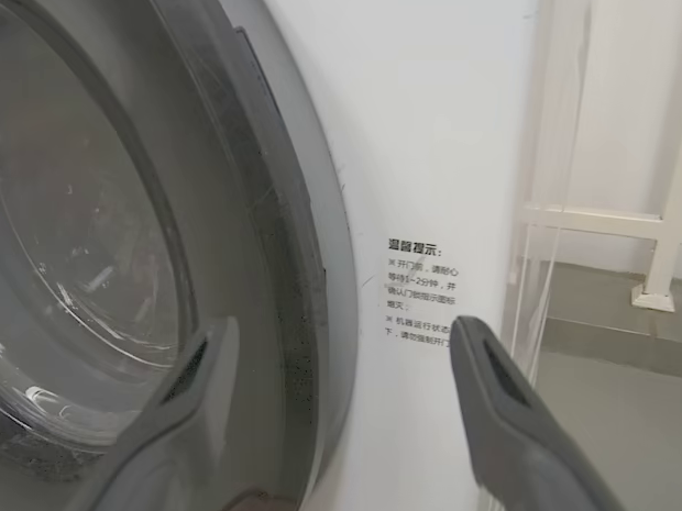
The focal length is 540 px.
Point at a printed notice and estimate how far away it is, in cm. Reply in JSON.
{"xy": [422, 276], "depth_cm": 25.0}
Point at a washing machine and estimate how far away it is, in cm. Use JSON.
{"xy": [139, 70], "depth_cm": 22.9}
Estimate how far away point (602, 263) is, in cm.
129.1
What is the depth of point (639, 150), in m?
1.15
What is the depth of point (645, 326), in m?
1.09
